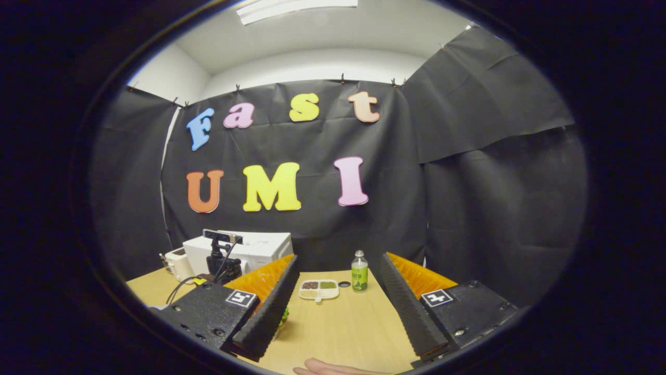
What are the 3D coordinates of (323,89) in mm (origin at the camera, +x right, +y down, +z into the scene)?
(-75, -818, 973)

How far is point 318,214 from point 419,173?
25.56 inches

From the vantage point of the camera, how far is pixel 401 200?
2.931 ft

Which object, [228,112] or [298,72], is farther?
[298,72]

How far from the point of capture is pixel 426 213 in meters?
0.858

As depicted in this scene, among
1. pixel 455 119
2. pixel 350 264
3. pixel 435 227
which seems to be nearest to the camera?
pixel 455 119

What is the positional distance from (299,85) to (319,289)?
55.70 inches

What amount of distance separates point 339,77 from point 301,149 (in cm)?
75.5

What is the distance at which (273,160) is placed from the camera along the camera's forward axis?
3.073 ft

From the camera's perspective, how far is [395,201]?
0.905 m

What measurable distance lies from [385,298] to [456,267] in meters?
0.405

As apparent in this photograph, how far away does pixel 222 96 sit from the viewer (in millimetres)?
907

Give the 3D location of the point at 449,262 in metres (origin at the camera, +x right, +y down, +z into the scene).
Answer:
(0.582, 0.410, 0.616)

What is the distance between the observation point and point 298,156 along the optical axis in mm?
948

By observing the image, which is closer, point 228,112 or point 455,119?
point 455,119

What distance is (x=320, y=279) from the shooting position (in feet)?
2.236

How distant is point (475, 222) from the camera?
1.630 ft
